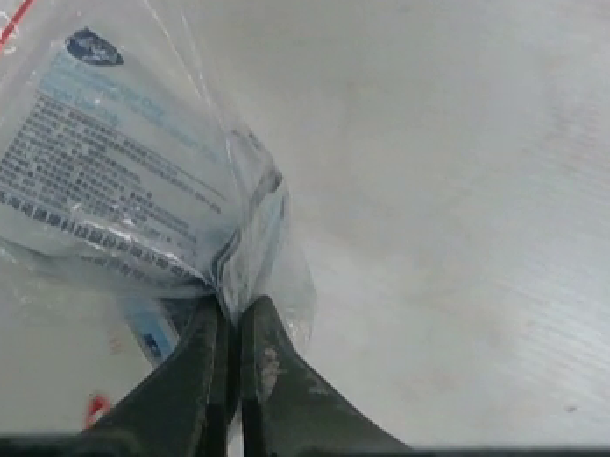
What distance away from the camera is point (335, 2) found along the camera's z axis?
0.261 meters

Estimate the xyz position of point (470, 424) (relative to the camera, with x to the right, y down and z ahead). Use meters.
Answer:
(0.066, 0.079, 0.282)

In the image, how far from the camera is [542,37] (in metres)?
0.251

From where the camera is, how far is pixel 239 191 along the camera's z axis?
141 millimetres

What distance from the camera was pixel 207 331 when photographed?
11.5 cm

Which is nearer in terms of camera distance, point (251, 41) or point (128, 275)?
point (128, 275)

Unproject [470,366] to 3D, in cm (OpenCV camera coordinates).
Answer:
(6.5, 5.5, 27.8)

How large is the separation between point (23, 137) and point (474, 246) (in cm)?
18.4

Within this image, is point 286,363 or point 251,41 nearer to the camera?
point 286,363

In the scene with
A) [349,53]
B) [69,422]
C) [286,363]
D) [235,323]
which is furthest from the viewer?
[349,53]

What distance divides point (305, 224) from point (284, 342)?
168 millimetres

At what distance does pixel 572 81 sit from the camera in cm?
25.2

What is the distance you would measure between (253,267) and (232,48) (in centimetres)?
15.2

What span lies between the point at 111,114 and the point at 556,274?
0.626 ft

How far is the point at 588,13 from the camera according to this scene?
0.811 ft

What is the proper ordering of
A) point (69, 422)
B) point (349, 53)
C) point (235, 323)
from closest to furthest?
1. point (235, 323)
2. point (69, 422)
3. point (349, 53)

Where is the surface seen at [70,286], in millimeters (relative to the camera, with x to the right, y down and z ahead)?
(-49, 12, 141)

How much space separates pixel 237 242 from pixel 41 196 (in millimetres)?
41

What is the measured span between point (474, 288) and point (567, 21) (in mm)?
103

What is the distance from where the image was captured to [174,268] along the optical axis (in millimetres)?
137

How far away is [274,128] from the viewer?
0.899 feet

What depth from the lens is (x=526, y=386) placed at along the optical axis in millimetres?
275
